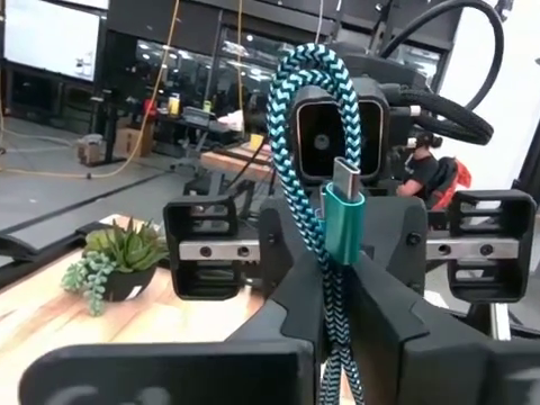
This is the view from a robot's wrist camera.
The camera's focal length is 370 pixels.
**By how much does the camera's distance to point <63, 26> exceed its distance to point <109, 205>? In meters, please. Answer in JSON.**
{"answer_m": 1.107}

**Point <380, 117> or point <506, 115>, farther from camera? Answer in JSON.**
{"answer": "point <506, 115>"}

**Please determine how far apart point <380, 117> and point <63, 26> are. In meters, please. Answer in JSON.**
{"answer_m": 4.987}

